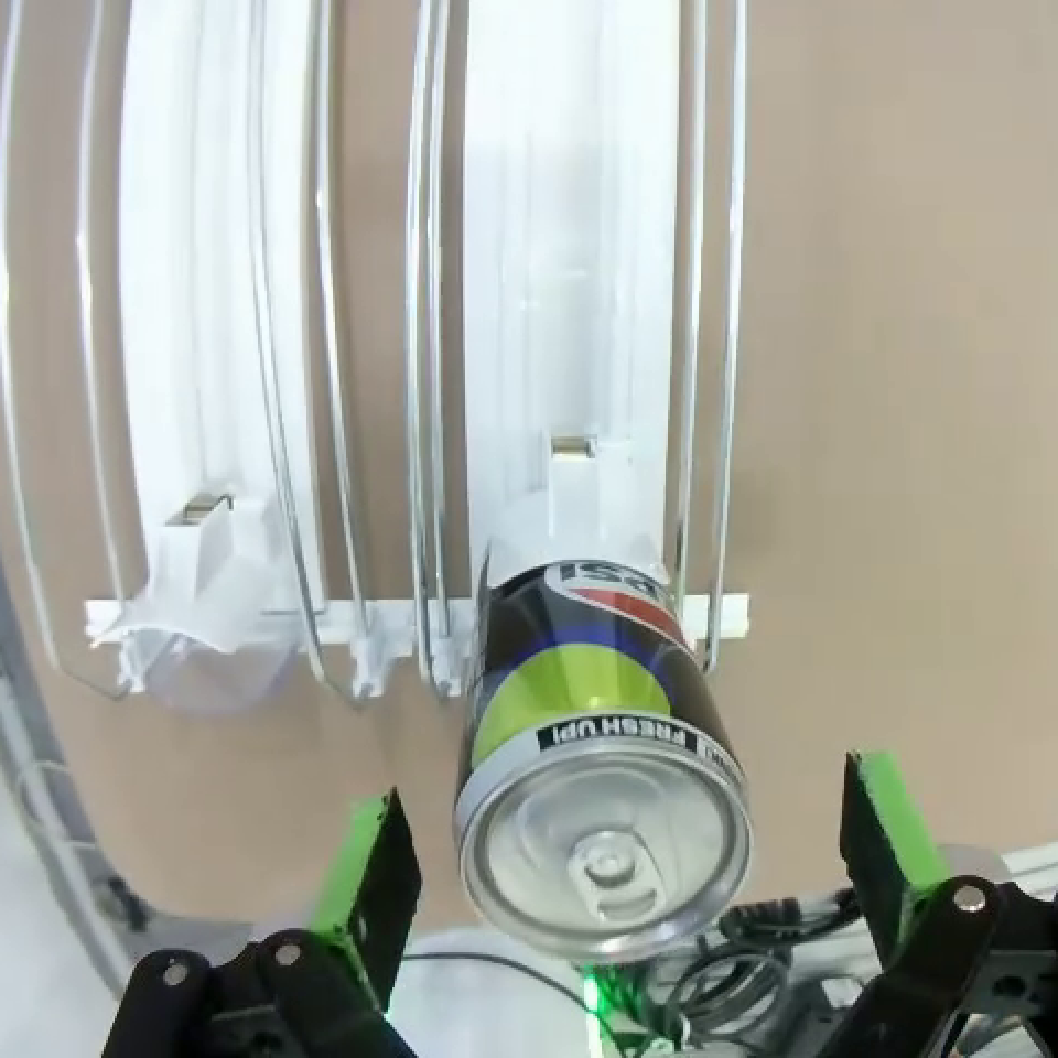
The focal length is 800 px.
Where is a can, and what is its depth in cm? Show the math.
Pixel: (605, 838)
Edges: (461, 779), (728, 742)
Apparent size = √((728 - 461)² + (779 - 742)²) = 270 px
Actual size ≈ 4.9 cm
Distance = focal length × actual size / apparent size = 800 × 4.9 / 270 = 14.5 cm
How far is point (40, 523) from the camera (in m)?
0.25
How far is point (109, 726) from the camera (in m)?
0.28
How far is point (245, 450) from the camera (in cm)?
24.7
